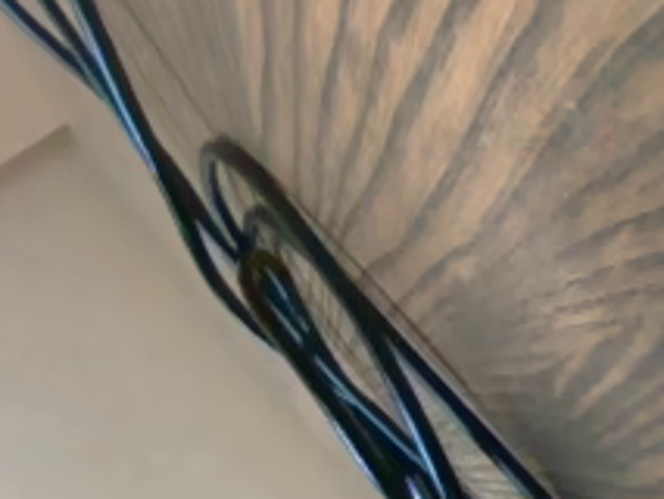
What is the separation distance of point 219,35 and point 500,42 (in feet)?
0.340

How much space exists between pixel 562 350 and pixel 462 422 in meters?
0.088

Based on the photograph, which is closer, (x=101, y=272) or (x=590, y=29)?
(x=590, y=29)

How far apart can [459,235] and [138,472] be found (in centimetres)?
94.3

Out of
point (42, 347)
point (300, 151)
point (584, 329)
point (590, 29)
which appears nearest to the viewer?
point (590, 29)

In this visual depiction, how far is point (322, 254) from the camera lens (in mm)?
230

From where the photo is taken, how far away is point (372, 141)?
14.8 centimetres

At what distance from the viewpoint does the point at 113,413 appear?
1045 millimetres

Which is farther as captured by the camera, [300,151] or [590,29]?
[300,151]

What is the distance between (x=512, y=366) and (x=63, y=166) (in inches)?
38.87

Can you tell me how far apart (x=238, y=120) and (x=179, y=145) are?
0.379ft

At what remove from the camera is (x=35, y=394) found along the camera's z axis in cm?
104.8

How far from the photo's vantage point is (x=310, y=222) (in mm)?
230

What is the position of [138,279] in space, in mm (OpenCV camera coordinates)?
(-189, 32, 1072)

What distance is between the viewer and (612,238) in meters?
0.096

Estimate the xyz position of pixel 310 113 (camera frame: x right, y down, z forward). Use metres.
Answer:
(-0.003, -0.022, 0.168)

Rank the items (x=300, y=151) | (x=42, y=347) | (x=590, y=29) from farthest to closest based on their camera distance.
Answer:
(x=42, y=347)
(x=300, y=151)
(x=590, y=29)

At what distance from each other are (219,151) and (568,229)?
0.164 metres

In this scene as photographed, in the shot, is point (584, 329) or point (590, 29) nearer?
point (590, 29)

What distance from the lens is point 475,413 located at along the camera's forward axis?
20.9 cm

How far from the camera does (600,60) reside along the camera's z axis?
3.06 inches

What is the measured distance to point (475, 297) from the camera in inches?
6.04

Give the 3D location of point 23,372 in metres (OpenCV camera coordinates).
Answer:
(-0.296, 0.123, 1.053)
